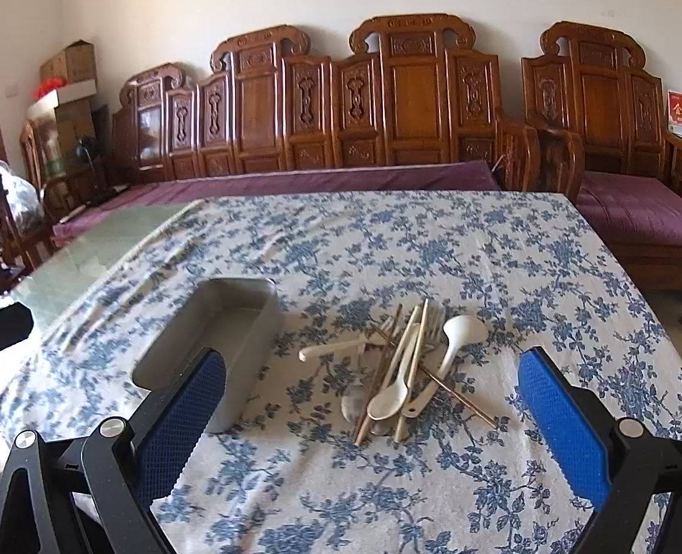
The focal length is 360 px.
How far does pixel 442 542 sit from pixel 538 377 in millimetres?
210

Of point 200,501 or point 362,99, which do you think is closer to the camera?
point 200,501

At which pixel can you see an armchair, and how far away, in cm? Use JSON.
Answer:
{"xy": [637, 175], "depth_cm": 108.8}

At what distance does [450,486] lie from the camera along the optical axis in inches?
10.10

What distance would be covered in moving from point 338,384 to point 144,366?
0.730ft

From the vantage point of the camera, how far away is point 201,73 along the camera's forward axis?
1513 millimetres

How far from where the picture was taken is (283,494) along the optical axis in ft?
0.885

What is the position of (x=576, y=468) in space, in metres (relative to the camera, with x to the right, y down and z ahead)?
(0.057, 0.050, 0.067)

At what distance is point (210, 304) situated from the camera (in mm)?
490

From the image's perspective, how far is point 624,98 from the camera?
1.009 meters

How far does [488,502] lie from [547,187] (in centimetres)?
93.3

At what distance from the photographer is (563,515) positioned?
203 mm

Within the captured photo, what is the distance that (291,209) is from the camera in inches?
31.86

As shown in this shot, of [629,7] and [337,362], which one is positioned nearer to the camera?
[337,362]

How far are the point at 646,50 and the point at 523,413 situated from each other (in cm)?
172.1

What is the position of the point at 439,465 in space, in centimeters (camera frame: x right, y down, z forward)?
(8.2, 16.7, 27.5)

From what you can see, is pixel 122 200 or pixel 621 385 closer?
pixel 621 385

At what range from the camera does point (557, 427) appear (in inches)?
3.21
